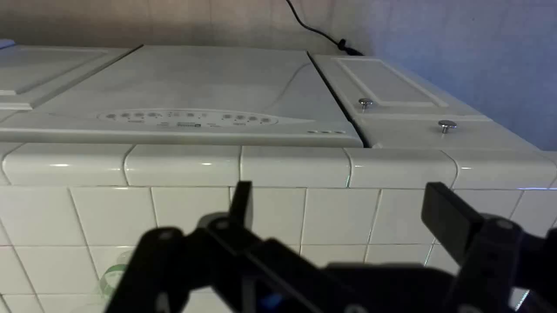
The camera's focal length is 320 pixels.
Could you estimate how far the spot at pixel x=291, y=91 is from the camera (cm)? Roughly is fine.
Approximately 73 centimeters.

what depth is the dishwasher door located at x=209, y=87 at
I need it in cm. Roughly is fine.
Approximately 72 centimeters.

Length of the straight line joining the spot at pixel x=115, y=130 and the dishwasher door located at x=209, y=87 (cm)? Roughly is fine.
Approximately 27 centimeters.

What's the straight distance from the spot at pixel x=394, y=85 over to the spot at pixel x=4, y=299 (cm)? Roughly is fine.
Approximately 91 centimeters.

